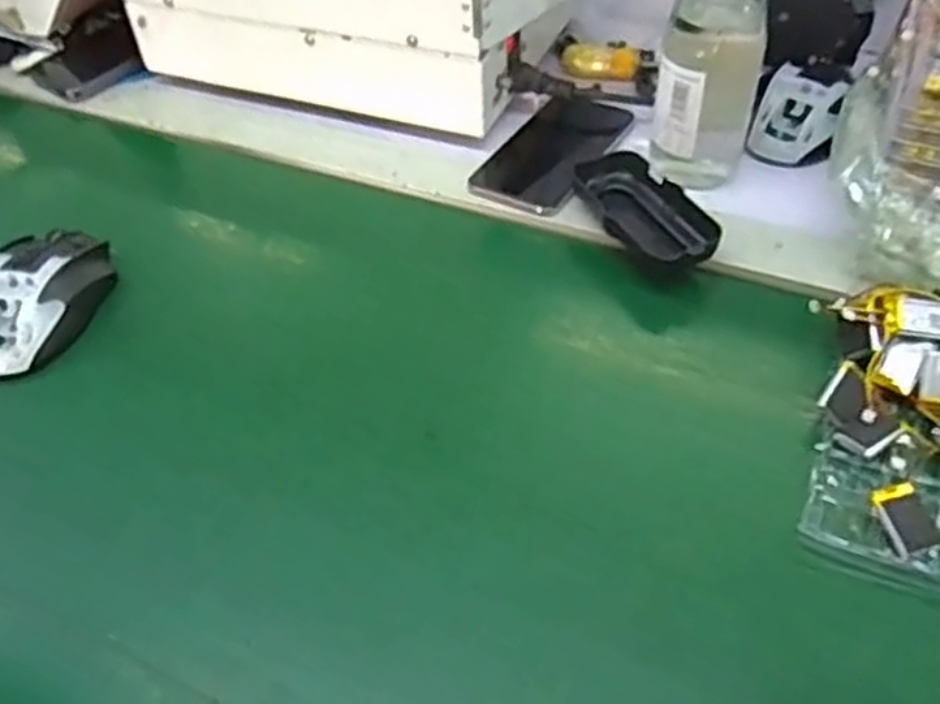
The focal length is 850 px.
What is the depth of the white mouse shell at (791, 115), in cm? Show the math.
Opposite edges: (815, 63), (782, 167)
Physical size ≈ 7.7 cm
Size in pixels = √((815 - 782)² + (167 - 63)²) = 109 px
Distance = focal length × physical size / size in pixels = 850 × 7.7 / 109 = 60.0 cm
